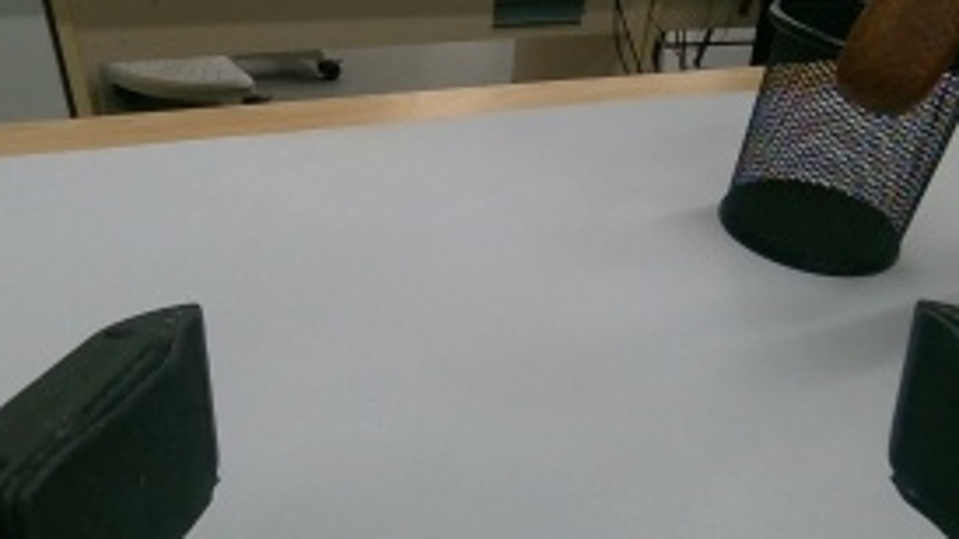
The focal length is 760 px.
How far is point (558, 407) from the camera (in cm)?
24.7
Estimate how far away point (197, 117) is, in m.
0.457
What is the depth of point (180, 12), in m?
1.299
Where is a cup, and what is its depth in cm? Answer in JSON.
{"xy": [831, 148], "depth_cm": 30.6}
